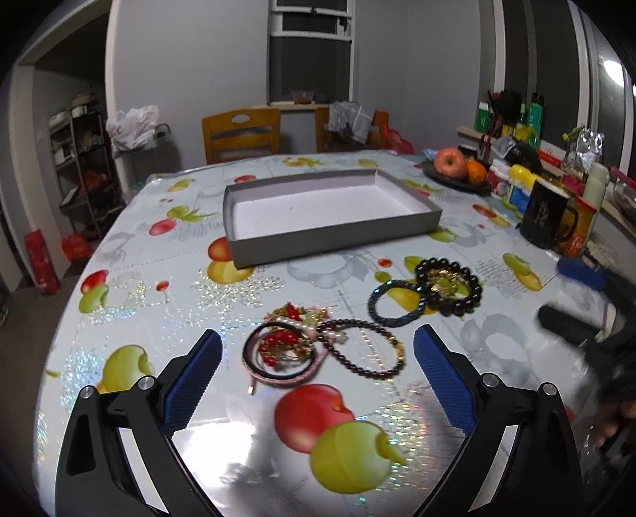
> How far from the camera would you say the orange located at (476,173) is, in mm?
498 millimeters
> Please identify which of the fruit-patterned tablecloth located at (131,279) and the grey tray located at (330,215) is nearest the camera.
the fruit-patterned tablecloth
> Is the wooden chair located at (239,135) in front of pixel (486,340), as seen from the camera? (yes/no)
no
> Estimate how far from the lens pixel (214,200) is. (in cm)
42 centimeters
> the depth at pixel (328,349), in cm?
18 centimeters
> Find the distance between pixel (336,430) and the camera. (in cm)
13 centimeters
